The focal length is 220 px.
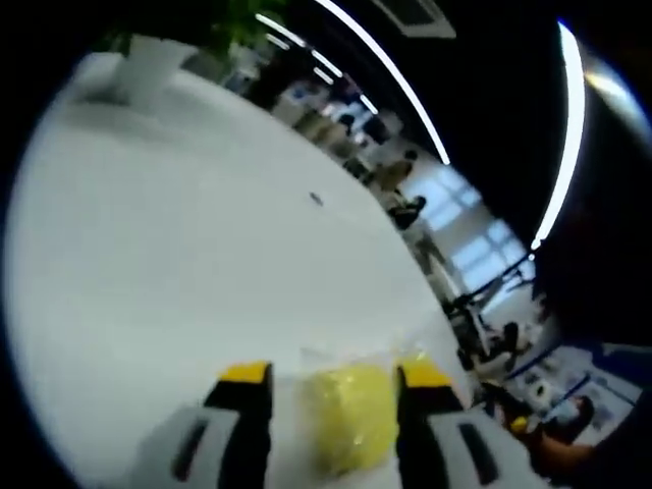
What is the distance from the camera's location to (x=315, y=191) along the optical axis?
0.467 m

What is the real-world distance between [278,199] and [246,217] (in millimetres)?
99

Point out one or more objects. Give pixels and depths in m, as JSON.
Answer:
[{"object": "yellow silicone block", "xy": [351, 416], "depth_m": 0.128}]

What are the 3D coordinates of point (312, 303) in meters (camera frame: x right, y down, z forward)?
(-0.026, 0.043, 0.237)

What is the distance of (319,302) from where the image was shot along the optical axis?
0.814 feet

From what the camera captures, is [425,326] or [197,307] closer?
[197,307]

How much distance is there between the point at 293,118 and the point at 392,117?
376.6 centimetres

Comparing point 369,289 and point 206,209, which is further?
point 369,289

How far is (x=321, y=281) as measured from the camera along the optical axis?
276 millimetres

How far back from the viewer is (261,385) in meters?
0.079

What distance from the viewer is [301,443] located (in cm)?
11.9

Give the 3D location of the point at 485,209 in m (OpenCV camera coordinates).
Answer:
(3.241, -1.193, 3.676)

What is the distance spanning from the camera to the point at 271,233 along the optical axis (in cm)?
25.4

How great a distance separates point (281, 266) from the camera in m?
0.234

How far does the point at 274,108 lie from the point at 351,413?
3024 mm

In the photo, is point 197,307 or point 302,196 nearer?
point 197,307

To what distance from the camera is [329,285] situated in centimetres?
28.6

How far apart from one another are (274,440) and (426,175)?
5566mm
